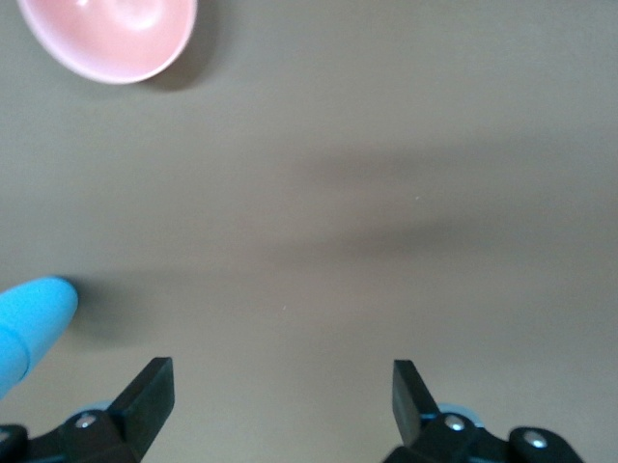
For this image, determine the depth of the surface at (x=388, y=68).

37.1 cm.

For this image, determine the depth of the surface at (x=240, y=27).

35.3 cm.

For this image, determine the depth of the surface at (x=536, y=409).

52.5 cm.

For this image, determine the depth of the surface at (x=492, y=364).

49.6 cm.

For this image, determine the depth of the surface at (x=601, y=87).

38.8 cm.

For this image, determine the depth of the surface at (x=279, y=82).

37.0 cm.

